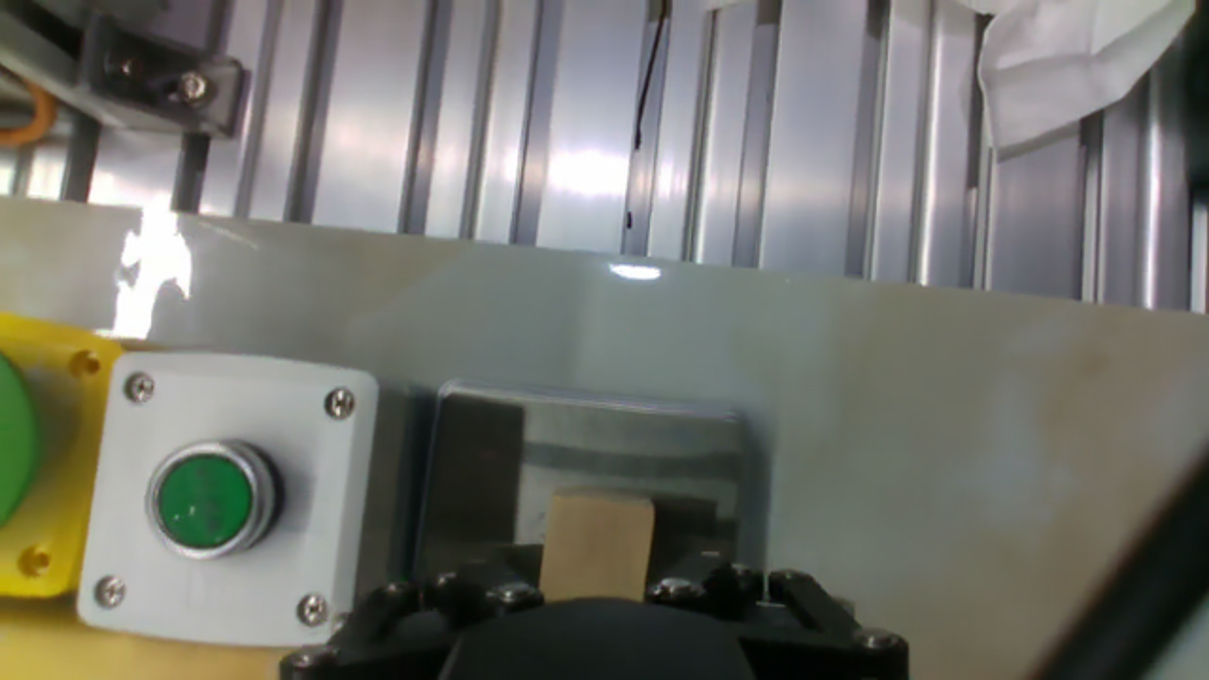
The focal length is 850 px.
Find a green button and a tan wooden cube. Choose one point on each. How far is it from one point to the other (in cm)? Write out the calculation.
Green button: pixel (223, 495), depth ≈ 20.5 cm
Tan wooden cube: pixel (599, 541), depth ≈ 24.0 cm
Offset across the image ≈ 9.2 cm
Depth offset = 24.0 - 20.5 = 3.5 cm
Distance = √(offset across the image² + depth offset²) = √(9.2² + 3.5²) = 9.8 cm
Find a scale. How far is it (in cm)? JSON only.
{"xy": [588, 439], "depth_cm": 27.9}
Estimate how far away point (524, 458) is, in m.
0.28
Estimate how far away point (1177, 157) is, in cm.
30.6
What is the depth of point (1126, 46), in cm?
29.6
